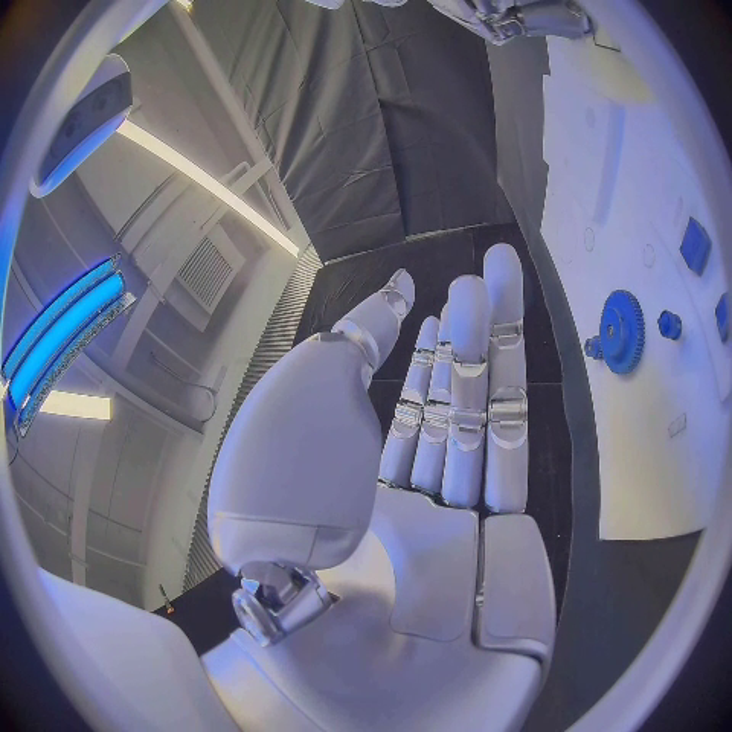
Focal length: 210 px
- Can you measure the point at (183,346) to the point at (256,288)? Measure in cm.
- 77.9 centimeters
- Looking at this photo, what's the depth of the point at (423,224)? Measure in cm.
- 109.1 centimeters
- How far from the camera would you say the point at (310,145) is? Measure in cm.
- 85.0 centimeters
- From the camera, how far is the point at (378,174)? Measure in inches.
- 36.0 inches
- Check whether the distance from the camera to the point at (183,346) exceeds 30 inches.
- yes
